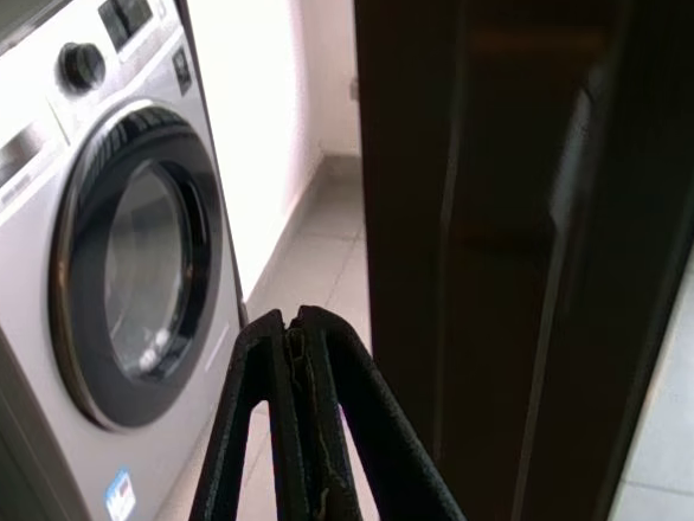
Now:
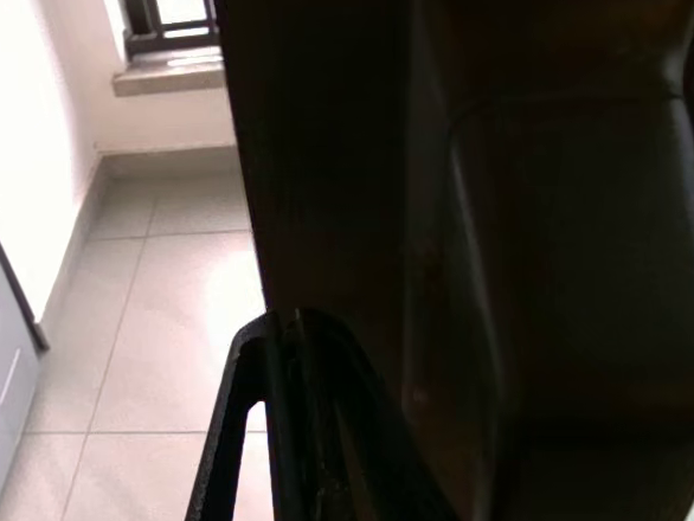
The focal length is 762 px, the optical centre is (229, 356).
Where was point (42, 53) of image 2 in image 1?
[291, 49]
